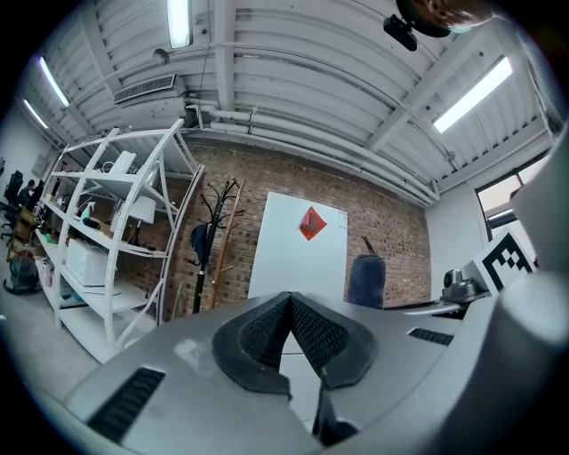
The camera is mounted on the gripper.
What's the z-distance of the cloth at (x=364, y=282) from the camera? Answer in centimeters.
That's 12.9 centimeters.
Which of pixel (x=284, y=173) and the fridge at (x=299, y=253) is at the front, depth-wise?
The fridge at (x=299, y=253) is closer to the camera.
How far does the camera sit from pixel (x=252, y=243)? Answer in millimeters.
1251 millimeters.
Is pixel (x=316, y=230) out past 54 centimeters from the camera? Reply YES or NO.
YES
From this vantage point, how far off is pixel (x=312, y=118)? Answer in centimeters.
143.7 centimeters from the camera.
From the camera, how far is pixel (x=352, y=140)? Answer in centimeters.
About 165.5 centimeters.
